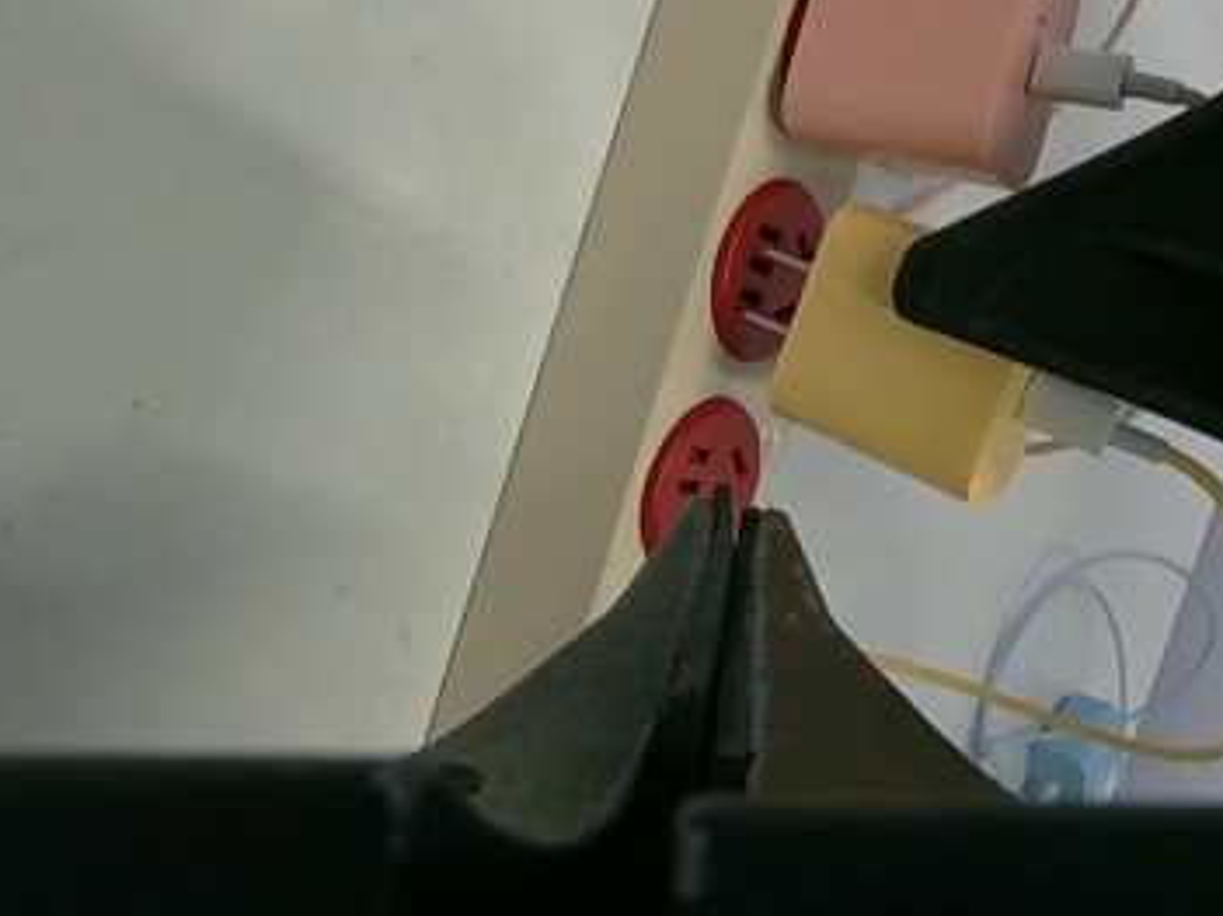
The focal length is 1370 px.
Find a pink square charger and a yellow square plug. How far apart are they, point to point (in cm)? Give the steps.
Pink square charger: pixel (932, 50), depth ≈ 24.0 cm
Yellow square plug: pixel (900, 398), depth ≈ 23.5 cm
Offset in the image plane ≈ 6.1 cm
Depth offset = 24.0 − 23.5 = 0.5 cm
Straight-line distance = √(offset in the image plane² + depth offset²) = √(6.1² + 0.5²) = 6.1 cm
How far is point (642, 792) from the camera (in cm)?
7.2
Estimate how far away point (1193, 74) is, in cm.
55.6
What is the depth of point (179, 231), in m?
0.19
